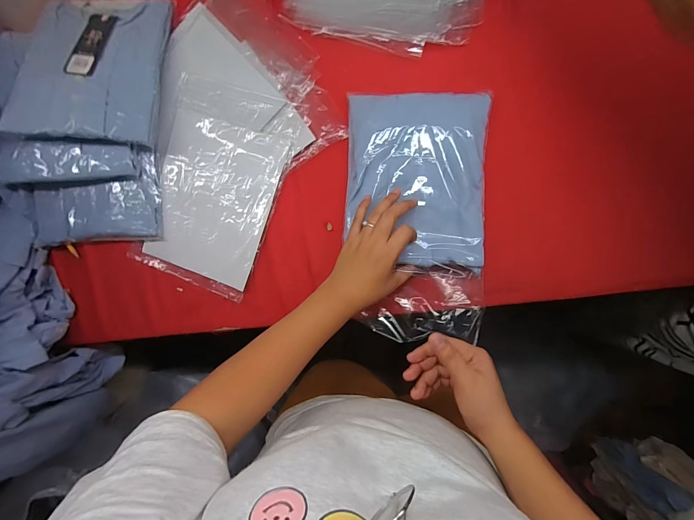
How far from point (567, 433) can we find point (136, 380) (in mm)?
1393

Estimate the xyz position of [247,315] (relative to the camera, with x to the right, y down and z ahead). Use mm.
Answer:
(-166, 93, 538)

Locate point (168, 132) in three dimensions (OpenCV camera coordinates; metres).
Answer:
(-0.301, -0.216, 0.543)

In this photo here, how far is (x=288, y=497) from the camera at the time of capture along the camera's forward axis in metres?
0.219

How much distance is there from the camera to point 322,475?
24.1 centimetres

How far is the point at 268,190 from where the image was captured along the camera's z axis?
1.717 ft

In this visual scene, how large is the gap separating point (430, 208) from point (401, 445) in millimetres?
309

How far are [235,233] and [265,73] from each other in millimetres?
264

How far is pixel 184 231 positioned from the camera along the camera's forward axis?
550 mm

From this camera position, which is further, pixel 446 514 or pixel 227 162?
pixel 227 162

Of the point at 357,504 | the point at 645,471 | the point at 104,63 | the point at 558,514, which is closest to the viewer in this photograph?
the point at 357,504

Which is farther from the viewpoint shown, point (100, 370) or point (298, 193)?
point (100, 370)

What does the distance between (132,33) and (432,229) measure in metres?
0.557

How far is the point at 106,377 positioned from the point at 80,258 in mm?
254

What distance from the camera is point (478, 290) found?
481 mm

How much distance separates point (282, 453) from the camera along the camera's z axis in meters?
0.263

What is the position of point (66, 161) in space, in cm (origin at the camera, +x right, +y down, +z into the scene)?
(-44.3, -15.6, 50.7)

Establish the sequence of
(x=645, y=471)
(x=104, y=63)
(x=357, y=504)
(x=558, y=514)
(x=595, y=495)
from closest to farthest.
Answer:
1. (x=357, y=504)
2. (x=558, y=514)
3. (x=104, y=63)
4. (x=645, y=471)
5. (x=595, y=495)

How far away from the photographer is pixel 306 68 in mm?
508

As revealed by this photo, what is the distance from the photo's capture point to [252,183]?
527mm

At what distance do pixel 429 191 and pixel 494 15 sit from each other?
0.910 ft

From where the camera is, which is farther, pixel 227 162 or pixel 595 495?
pixel 595 495

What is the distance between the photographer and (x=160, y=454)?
26.1cm
